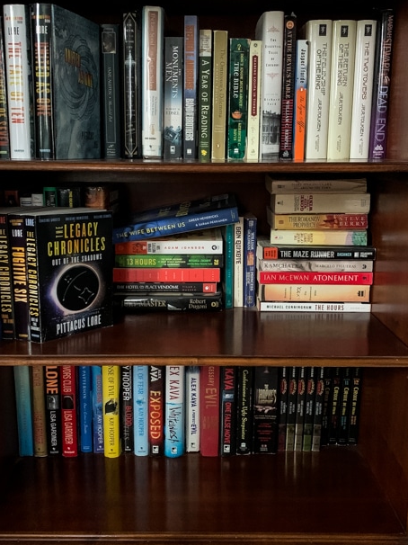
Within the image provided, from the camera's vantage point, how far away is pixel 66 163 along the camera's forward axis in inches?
36.5

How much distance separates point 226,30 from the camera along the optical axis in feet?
3.92

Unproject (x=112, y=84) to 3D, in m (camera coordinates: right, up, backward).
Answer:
(-0.18, 0.37, -1.06)

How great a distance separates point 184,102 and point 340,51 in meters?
0.31

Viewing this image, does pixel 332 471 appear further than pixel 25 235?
Yes

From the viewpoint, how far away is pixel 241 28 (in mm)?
1194

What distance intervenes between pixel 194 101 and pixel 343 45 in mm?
303

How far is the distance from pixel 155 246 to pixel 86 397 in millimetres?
395

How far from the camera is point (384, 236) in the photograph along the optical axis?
1142 mm

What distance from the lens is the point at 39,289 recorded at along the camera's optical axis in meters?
1.03

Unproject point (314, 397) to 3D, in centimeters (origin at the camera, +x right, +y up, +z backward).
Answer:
(26, -29, -128)

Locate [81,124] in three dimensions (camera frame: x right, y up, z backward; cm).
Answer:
(-24, 28, -104)

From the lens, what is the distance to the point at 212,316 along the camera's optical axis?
3.89ft

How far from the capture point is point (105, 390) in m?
1.26

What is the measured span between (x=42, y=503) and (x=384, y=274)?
0.85 m

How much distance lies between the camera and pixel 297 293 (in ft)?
3.93

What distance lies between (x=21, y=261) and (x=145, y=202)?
366 millimetres

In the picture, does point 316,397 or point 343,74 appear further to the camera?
point 316,397

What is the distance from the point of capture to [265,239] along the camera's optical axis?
1.25m

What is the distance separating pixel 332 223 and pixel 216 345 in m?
0.39

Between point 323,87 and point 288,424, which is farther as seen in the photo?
point 288,424
